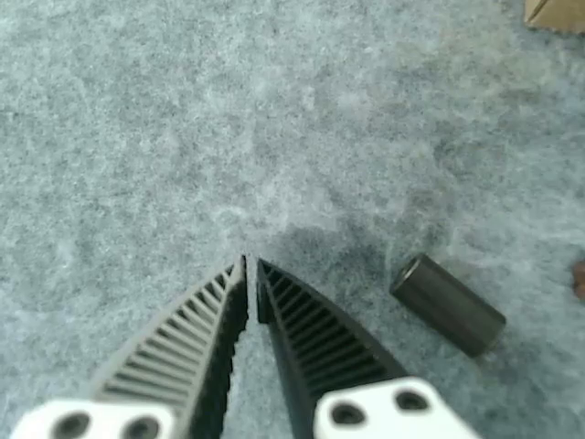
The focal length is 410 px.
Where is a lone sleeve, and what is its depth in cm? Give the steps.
Position in the image: (448, 305)
Edge pixels: (431, 325), (464, 284)
Apparent size = √((464 - 431)² + (325 - 284)²) = 53 px
Actual size ≈ 1.6 cm
Distance = focal length × actual size / apparent size = 410 × 1.6 / 53 = 12.4 cm
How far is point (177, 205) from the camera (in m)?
0.152
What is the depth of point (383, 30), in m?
0.156
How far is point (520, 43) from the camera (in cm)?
15.2
